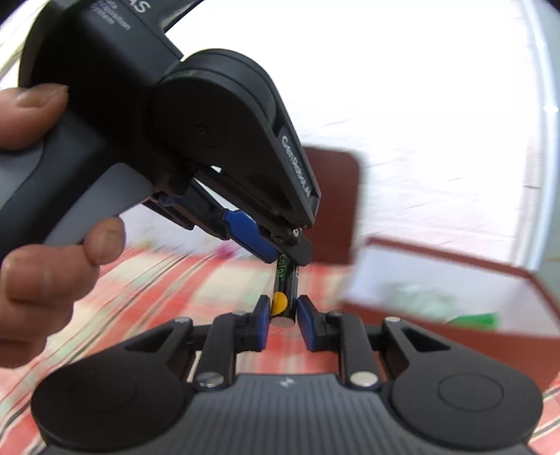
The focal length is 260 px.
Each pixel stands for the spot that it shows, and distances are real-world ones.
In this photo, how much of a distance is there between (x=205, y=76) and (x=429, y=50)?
2.051ft

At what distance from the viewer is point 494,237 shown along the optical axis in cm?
51.5

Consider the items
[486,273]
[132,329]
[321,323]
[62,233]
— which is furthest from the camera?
[486,273]

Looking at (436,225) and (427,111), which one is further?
(436,225)

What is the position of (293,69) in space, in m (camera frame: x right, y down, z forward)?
(0.014, -0.356, 0.454)

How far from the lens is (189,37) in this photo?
43.7cm

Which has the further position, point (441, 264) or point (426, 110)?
point (426, 110)

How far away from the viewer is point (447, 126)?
45.6 centimetres

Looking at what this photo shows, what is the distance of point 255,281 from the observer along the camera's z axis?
1.431 feet

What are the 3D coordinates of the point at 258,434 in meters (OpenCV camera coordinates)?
(-0.005, 0.036, 0.039)

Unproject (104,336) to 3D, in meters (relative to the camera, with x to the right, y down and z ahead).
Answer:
(-0.228, 0.119, 0.252)

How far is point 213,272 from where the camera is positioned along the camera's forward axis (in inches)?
17.90

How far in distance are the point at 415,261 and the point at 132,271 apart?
48.4 centimetres

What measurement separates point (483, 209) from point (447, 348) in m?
0.621

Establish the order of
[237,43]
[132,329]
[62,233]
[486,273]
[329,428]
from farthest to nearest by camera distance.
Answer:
[237,43] > [486,273] > [132,329] > [62,233] > [329,428]

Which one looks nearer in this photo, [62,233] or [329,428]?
[329,428]

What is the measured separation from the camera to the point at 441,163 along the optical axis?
1.584 ft

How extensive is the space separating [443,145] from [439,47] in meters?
0.251

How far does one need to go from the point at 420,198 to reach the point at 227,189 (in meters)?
0.513

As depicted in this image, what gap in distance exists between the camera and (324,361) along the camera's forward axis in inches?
10.65

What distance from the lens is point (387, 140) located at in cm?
48.2

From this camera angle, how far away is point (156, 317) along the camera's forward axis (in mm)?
314

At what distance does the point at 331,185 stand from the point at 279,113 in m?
0.421
